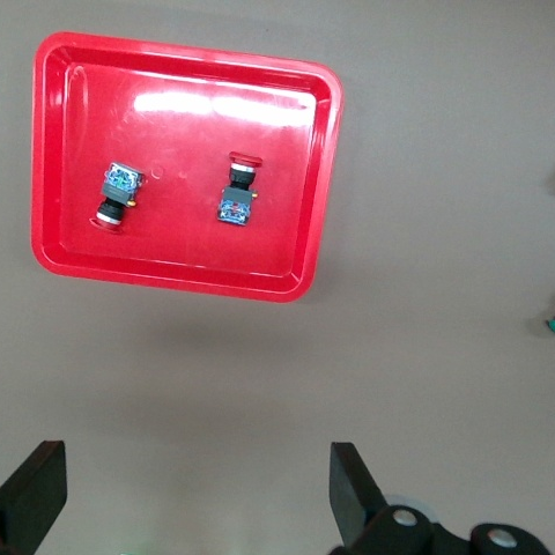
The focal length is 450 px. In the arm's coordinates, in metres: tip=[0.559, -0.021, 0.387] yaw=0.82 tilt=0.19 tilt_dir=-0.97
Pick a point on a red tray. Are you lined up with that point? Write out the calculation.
Red tray: pixel (167, 110)
Where the gripper would land: (232, 245)
Offset right in the picture ≈ -0.073 m
Offset up in the picture ≈ 0.157 m
Picture right, in the arm's axes = (cos(yaw), sin(yaw)) = (cos(0.82), sin(0.82)) = (0.682, 0.731)
Picture up, in the arm's axes = (-sin(yaw), cos(yaw)) = (-0.731, 0.682)
Move = offset right * picture right + offset up * picture up = -0.073 * (0.682, 0.731) + 0.157 * (-0.731, 0.682) = (-0.165, 0.054) m
Target = tip + move = (0.559, -0.021) + (-0.165, 0.054) = (0.394, 0.033) m
Length of the move = sqrt((-0.165)^2 + 0.054^2) = 0.174 m
Lined up (within 0.02 m)? 0.174 >= 0.02, so no
